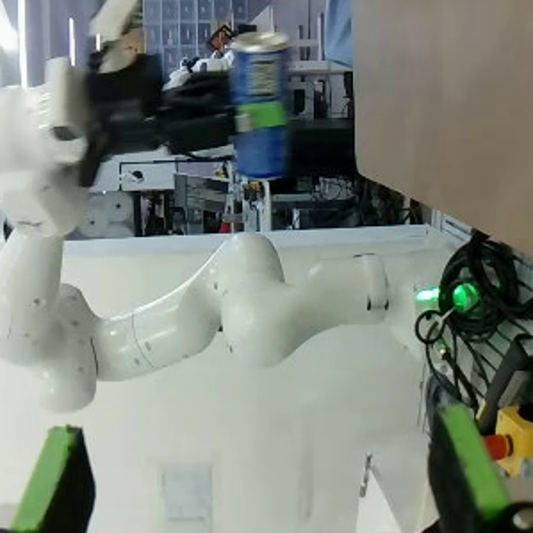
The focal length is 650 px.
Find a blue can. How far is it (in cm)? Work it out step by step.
Pixel: (259, 75)
Opposite edges: (258, 32), (261, 178)
Size in pixels = √((261 - 258)² + (178 - 32)²) = 146 px
Actual size ≈ 13.6 cm
Distance = focal length × actual size / size in pixels = 650 × 13.6 / 146 = 60.5 cm
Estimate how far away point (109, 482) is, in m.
2.159
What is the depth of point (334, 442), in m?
2.171
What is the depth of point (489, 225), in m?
0.711
